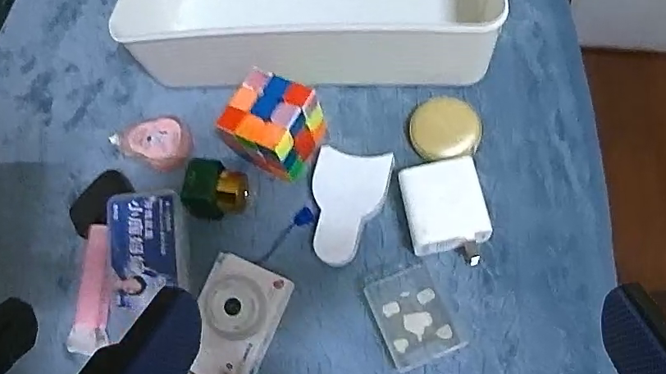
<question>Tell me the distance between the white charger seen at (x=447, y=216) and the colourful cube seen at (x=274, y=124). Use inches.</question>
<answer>5.1 in</answer>
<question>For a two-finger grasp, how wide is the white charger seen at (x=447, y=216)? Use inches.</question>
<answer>2.1 in</answer>
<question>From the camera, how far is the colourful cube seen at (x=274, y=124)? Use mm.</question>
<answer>332 mm</answer>
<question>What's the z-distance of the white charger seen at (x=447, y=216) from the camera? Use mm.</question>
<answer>324 mm</answer>
